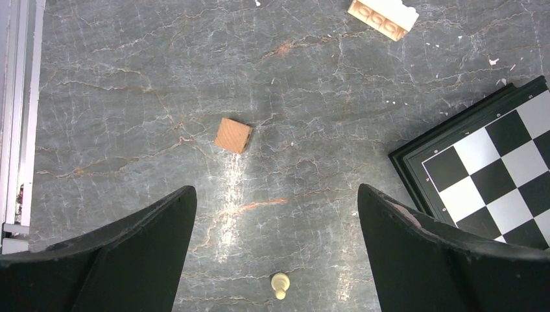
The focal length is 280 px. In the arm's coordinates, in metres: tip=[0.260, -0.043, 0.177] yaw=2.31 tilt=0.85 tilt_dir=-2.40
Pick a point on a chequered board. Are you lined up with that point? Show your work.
Chequered board: at (488, 172)
Going straight down, the gripper lands at: (278, 169)
Offset right in the image ~ 0.211 m
Offset up in the image ~ -0.003 m
Image right, in the arm's axes = (cos(yaw), sin(yaw)) = (cos(2.31), sin(2.31)) = (-0.674, 0.739)
Image up, in the arm's axes = (-sin(yaw), cos(yaw)) = (-0.739, -0.674)
Move = offset right * image right + offset up * image up = 0.211 * (-0.674, 0.739) + (-0.003) * (-0.739, -0.674) = (-0.140, 0.158) m
New position = tip + move = (0.260, -0.043) + (-0.140, 0.158) = (0.120, 0.115) m
Distance to move = sqrt((-0.140)**2 + 0.158**2) = 0.211 m
Lined up (within 0.02 m)? 0.211 >= 0.02, so no
